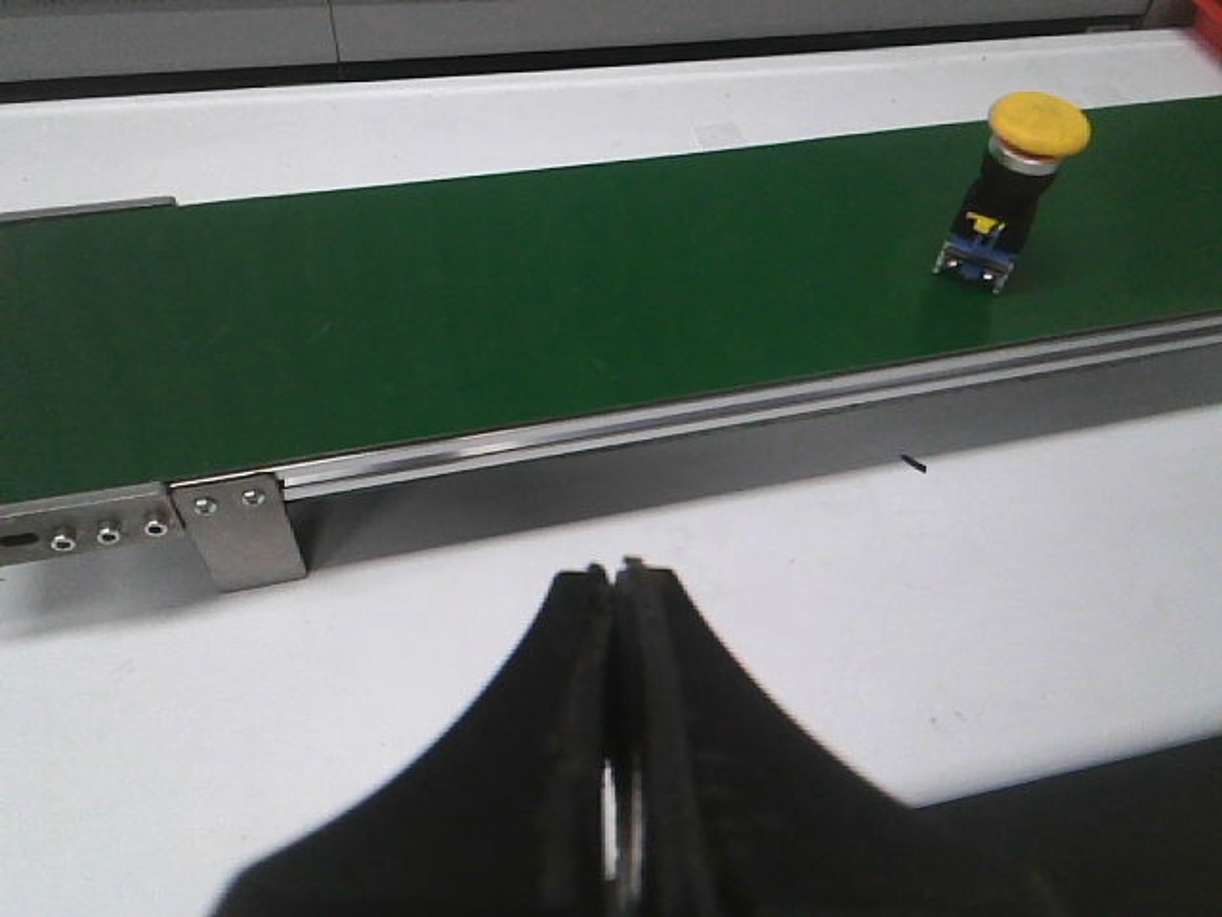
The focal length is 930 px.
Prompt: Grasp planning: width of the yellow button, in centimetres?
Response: 3.7

